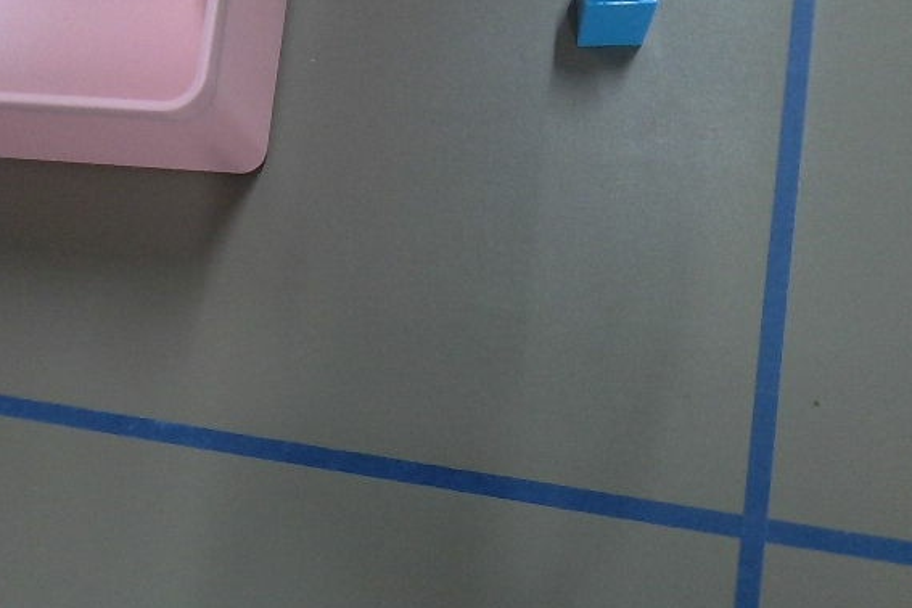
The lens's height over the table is 34.3 cm.
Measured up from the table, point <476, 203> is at 0.0 cm.
